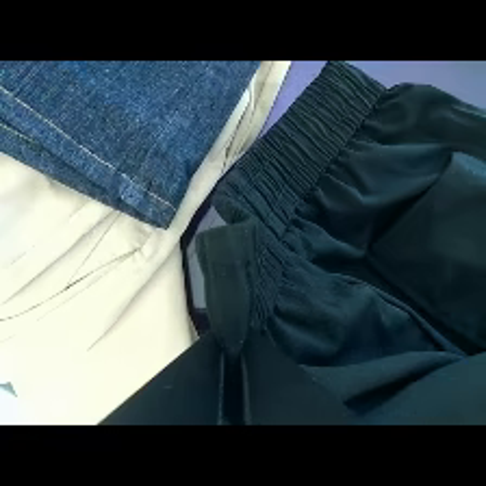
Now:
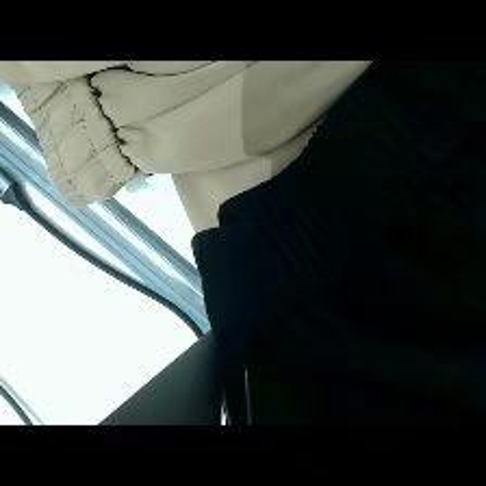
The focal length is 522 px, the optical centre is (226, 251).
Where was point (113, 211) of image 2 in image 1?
out of view
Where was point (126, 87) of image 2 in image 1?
out of view
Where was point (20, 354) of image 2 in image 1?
out of view
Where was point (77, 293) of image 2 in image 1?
out of view
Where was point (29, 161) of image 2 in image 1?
out of view
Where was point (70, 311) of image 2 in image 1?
out of view
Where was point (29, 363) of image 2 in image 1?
out of view
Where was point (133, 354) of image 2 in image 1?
out of view
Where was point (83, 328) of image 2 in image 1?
out of view
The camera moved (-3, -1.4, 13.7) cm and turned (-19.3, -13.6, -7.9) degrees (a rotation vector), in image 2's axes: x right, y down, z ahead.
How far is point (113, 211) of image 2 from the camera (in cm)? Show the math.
Match in image 1: out of view, so can't triangulate
Depth by eye: about 29.6 cm
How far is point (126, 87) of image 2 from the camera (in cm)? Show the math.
Match in image 1: out of view, so can't triangulate
Depth by eye: about 22.7 cm
